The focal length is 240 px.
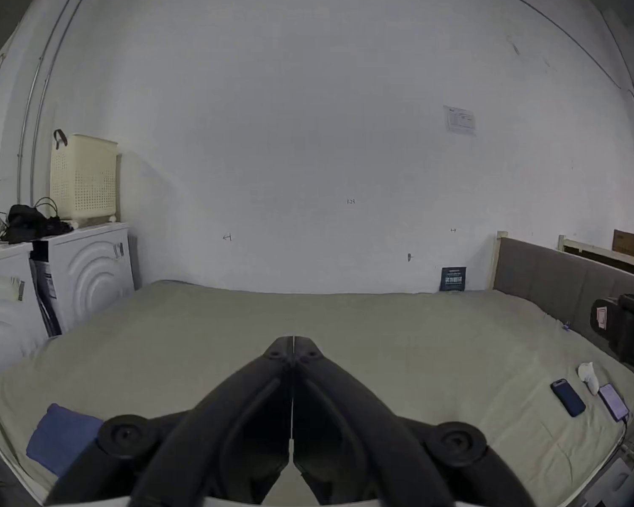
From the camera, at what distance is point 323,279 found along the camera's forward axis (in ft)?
4.124

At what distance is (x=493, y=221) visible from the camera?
1.224 m

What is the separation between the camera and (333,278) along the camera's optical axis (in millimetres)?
1257

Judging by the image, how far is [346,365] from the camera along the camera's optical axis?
63.7 centimetres

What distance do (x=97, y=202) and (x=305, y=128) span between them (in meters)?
1.213

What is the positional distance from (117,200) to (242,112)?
958 millimetres

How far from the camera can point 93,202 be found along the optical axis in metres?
0.888

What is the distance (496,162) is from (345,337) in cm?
136.1

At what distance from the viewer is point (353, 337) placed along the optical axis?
2.621 feet

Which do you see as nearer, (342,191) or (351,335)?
(351,335)

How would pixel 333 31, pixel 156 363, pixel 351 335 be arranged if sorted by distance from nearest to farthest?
pixel 156 363
pixel 351 335
pixel 333 31

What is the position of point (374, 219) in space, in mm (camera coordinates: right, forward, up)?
(295, 1203, 174)

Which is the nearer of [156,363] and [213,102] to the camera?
[156,363]

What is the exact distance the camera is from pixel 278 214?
3.882 feet

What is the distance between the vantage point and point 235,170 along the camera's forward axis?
1129mm

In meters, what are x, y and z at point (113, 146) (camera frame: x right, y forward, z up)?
(-1.187, 0.968, 0.621)

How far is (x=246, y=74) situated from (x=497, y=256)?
5.796 feet
